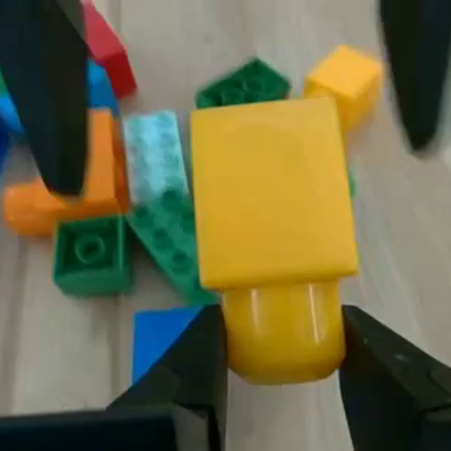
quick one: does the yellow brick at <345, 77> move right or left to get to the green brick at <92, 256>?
left

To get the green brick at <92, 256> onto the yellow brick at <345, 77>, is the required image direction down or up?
up

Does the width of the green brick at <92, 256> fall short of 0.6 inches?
no

